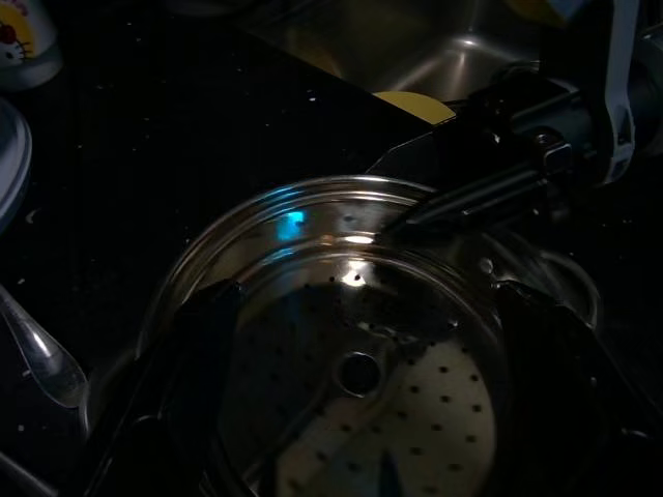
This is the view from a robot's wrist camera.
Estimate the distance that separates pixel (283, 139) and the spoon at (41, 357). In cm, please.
The distance is about 21.4 cm.

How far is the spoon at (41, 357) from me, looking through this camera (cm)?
Maybe 22.9 cm.

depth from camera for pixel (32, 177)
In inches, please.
Approximately 12.1 in.

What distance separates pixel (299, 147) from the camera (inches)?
I'd estimate 12.7 in.

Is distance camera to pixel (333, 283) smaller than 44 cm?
yes

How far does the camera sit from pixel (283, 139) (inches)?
Approximately 13.0 in.

